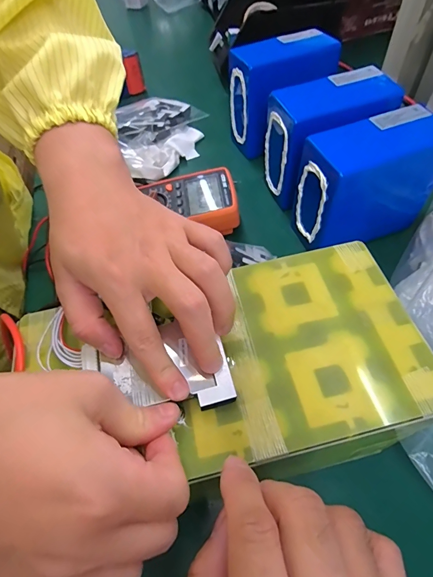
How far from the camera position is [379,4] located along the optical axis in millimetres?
741

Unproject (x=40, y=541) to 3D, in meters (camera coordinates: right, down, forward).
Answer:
(-0.067, 0.096, 0.133)

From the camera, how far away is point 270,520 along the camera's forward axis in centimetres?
14.2

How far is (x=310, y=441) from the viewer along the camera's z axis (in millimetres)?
208

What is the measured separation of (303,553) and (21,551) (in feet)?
0.355

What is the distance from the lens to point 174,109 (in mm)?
609

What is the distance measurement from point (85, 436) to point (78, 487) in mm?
19

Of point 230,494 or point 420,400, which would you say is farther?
point 420,400

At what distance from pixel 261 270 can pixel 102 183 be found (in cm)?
13.3

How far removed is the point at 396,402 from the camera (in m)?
0.218

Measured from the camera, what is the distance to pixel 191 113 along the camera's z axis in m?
0.618

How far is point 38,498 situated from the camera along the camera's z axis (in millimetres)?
133

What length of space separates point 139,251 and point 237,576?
16.4 cm

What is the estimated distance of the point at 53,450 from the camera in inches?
5.53

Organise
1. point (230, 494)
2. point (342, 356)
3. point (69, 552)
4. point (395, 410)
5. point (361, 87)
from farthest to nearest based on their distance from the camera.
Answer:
1. point (361, 87)
2. point (342, 356)
3. point (395, 410)
4. point (230, 494)
5. point (69, 552)

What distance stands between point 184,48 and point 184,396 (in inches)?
40.44

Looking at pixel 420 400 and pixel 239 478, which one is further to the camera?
pixel 420 400

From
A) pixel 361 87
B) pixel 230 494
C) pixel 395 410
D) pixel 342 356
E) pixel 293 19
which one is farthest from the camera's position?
pixel 293 19

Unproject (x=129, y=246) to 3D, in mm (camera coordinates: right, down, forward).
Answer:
(-53, -26, 213)

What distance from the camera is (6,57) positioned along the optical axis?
0.258m

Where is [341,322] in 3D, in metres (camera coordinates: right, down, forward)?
(0.090, 0.024, 0.249)

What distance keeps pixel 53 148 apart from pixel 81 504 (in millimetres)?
217

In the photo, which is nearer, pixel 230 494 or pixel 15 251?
pixel 230 494
